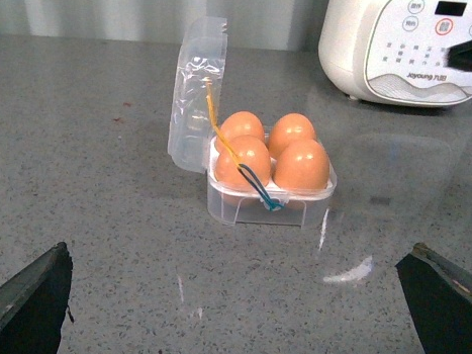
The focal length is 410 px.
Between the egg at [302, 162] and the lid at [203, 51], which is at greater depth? egg
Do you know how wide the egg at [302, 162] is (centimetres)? 3.9
